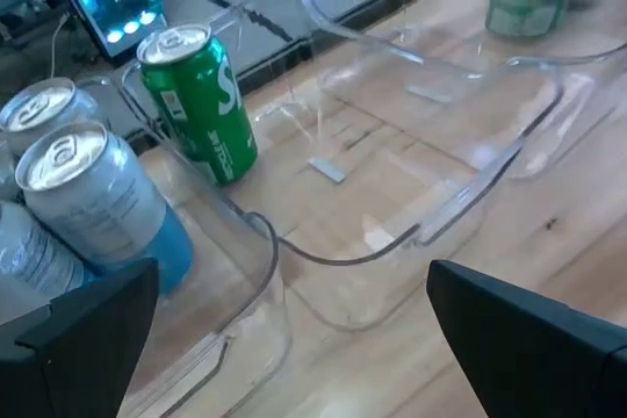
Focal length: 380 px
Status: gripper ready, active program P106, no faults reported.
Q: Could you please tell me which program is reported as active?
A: P106
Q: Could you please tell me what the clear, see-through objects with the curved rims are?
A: Clear plastic bins
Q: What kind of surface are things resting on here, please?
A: A light wooden surface
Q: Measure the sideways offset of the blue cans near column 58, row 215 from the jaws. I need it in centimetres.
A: Left: 11.8 cm
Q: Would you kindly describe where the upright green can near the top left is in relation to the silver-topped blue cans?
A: The green can is next to the blue cans, to their right.
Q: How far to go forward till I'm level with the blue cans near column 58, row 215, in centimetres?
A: ~9.1 cm
